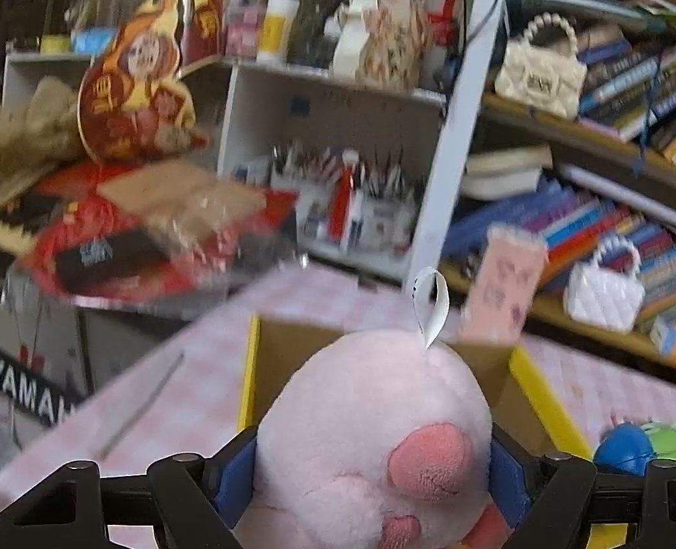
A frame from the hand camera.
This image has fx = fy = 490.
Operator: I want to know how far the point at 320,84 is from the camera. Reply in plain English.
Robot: About 105.0 centimeters.
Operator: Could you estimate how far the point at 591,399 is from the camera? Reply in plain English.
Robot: I'd say 58.7 centimeters.
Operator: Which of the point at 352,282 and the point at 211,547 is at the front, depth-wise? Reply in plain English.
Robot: The nearer one is the point at 211,547.
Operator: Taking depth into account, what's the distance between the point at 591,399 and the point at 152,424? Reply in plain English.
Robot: ~55.2 centimeters
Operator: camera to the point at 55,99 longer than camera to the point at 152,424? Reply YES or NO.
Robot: YES
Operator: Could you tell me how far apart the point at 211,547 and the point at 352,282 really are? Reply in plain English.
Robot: That's roughly 72.6 centimeters.
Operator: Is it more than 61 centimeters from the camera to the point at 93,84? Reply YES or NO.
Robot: YES
